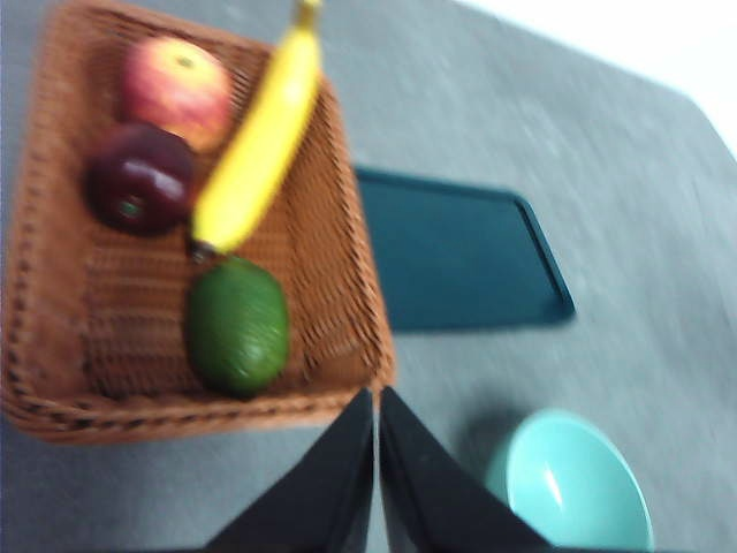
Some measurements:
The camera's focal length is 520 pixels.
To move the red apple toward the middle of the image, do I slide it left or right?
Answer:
right
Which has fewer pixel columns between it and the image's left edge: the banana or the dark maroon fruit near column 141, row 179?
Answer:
the dark maroon fruit
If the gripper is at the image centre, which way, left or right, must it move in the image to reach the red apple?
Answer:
left
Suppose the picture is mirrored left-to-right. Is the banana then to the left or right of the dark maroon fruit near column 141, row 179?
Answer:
left
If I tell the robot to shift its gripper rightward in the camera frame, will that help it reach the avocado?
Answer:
no
